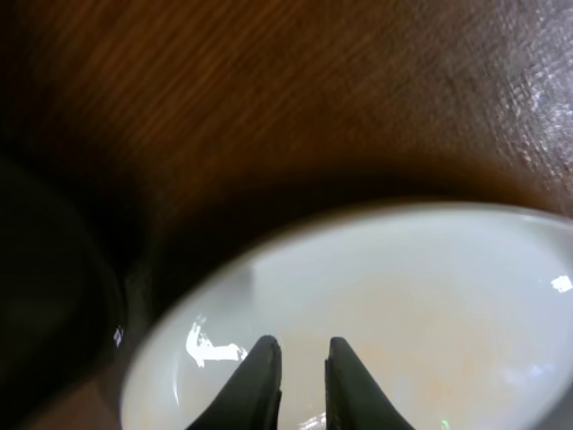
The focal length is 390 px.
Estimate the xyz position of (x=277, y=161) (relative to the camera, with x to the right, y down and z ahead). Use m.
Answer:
(-0.002, -0.014, 0.105)

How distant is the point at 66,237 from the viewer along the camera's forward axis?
116mm

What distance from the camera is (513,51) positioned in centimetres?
9.0

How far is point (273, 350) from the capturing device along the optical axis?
0.283ft

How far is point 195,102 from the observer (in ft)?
0.319

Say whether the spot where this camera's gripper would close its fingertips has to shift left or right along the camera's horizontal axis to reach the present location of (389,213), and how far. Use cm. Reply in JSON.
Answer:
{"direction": "right", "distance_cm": 2.7}

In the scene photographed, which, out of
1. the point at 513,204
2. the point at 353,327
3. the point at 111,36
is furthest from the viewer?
the point at 353,327

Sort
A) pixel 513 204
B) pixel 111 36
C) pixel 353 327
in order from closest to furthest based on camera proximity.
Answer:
pixel 111 36, pixel 513 204, pixel 353 327

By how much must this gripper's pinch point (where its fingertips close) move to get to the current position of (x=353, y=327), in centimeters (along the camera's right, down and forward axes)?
(2.0, 0.5, 3.8)

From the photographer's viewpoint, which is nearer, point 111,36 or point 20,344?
point 111,36

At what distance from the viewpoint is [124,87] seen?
0.095 meters

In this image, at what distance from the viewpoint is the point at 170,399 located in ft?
0.483

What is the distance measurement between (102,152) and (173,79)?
0.029 m

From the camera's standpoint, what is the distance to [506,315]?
0.132 meters

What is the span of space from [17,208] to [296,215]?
0.259 ft

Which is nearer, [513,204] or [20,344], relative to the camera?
[513,204]

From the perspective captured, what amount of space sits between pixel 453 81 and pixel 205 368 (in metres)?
0.121

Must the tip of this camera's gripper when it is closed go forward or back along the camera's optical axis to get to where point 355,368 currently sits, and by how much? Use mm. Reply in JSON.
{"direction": "back", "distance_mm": 21}

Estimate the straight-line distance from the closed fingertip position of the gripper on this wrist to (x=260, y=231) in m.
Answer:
0.039

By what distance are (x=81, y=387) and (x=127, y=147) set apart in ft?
0.352

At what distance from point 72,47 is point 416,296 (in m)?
0.120

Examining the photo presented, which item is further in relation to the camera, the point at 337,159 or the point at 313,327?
the point at 313,327

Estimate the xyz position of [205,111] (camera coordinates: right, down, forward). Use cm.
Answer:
(-2.0, -2.6, 9.8)

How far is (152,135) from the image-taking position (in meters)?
0.102

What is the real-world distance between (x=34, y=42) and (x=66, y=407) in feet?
0.465

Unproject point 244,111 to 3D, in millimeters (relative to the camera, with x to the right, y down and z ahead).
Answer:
(-11, -26, 98)

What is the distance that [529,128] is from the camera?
3.95 inches
